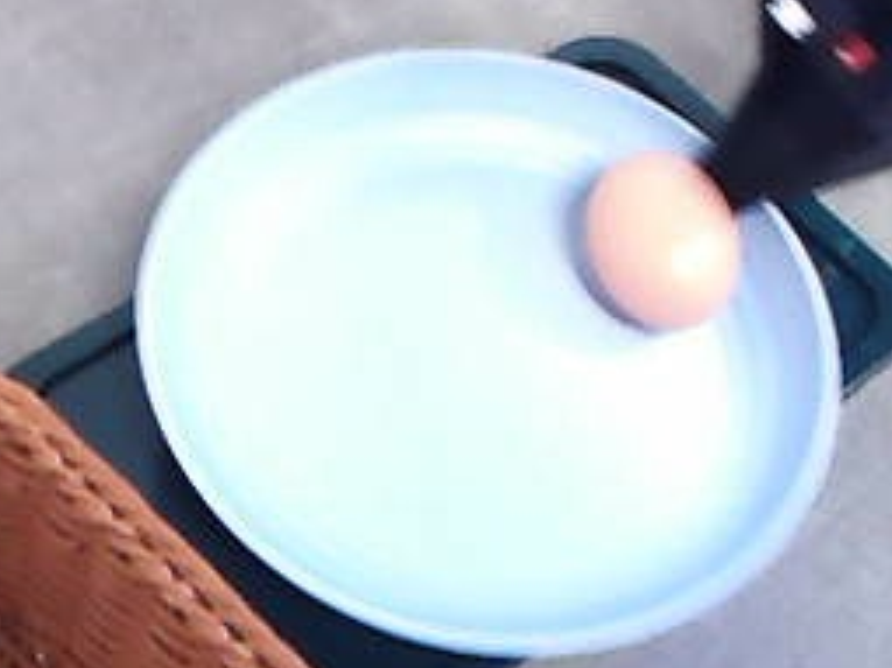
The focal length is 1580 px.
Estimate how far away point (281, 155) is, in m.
0.514
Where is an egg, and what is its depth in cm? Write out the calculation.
Location: (662, 246)
Opposite edges: (661, 152), (661, 327)
Apparent size = 327 − 152 = 175 px
Actual size ≈ 5.9 cm
Distance = focal length × actual size ÷ apparent size = 1580 × 5.9 ÷ 175 = 53.3 cm
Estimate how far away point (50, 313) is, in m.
0.497
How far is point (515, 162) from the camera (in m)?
0.547
